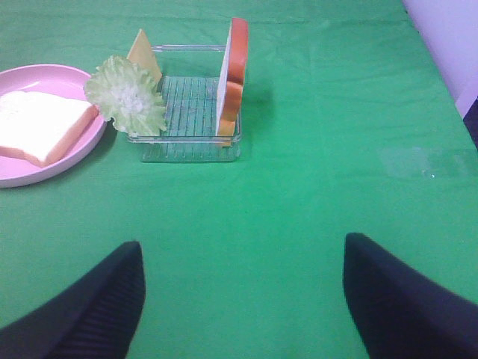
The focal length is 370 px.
Determine whether the lettuce is wider than 20cm. (yes/no)
=> no
What is the distance between the camera and the lettuce? Report lengths in cm. Leave out the unit.
=> 44.4
In terms of depth, which comes first from the camera: the plate or the tray near (x=190, y=140)?
=> tray
